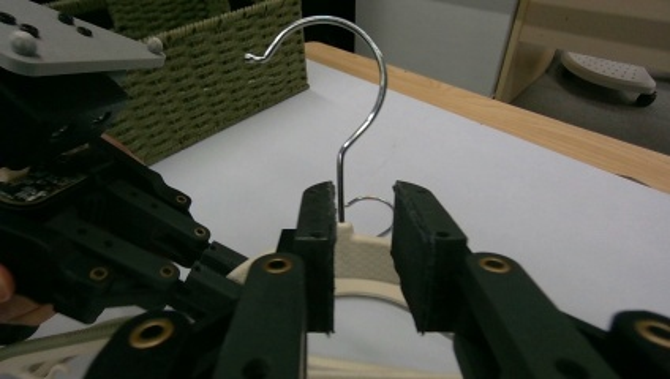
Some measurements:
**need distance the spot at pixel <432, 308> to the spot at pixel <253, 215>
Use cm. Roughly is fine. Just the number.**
25

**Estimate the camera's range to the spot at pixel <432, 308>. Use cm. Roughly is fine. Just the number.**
8

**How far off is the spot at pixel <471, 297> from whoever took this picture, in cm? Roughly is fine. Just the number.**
7

